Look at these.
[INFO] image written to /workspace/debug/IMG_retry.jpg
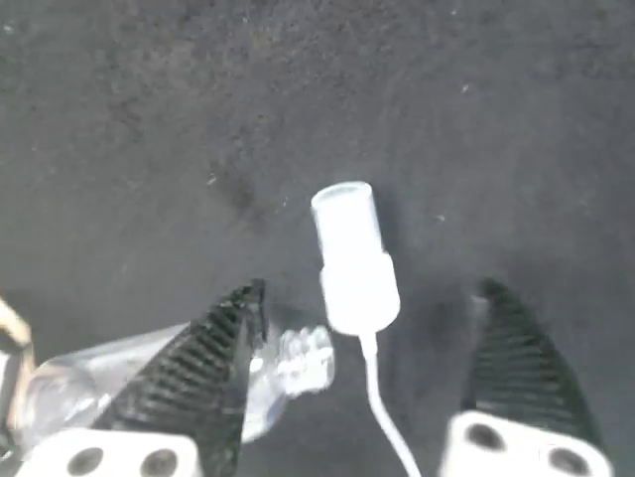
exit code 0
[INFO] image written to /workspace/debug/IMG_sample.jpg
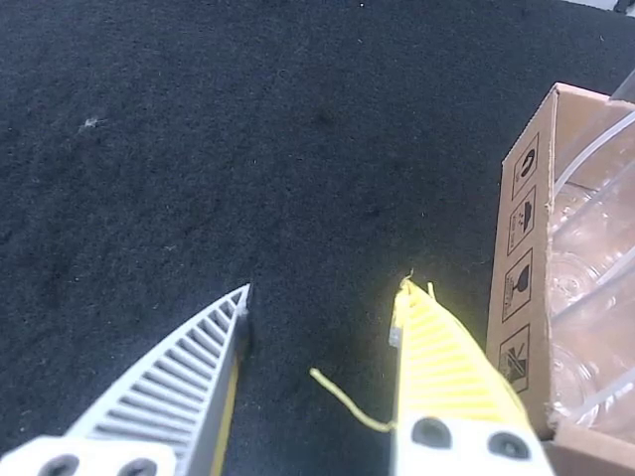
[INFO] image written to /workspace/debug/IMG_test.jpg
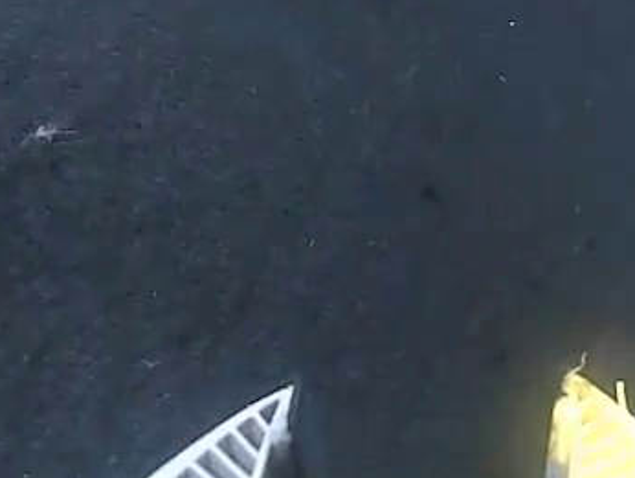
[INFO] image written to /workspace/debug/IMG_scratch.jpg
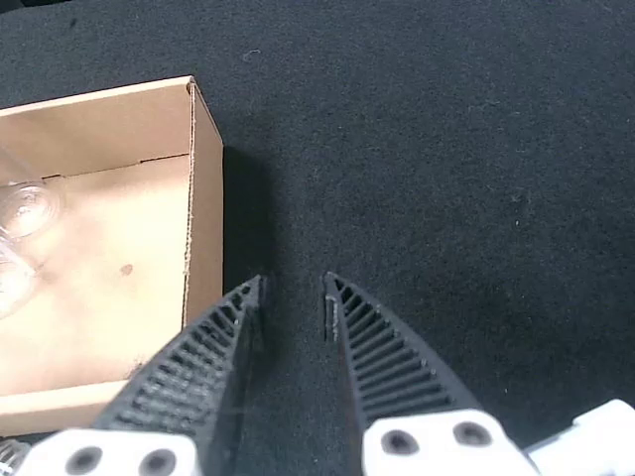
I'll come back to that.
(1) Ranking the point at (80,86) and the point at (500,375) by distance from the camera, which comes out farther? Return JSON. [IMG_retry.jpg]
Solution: {"value": "point at (80,86)"}
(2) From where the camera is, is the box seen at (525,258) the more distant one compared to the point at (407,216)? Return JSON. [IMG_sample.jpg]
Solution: {"value": false}
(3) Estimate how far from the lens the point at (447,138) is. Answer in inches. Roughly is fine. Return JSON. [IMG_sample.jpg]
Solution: {"value_in": 10}
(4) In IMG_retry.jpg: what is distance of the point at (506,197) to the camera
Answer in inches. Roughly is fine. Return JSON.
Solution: {"value_in": 5}
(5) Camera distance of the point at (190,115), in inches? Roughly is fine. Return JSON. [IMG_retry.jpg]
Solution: {"value_in": 5}
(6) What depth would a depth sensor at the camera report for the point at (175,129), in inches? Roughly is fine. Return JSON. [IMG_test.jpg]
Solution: {"value_in": 11}
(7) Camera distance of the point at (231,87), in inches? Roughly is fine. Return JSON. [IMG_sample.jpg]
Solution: {"value_in": 10}
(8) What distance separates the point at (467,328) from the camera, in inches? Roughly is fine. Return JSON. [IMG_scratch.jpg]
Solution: {"value_in": 9}
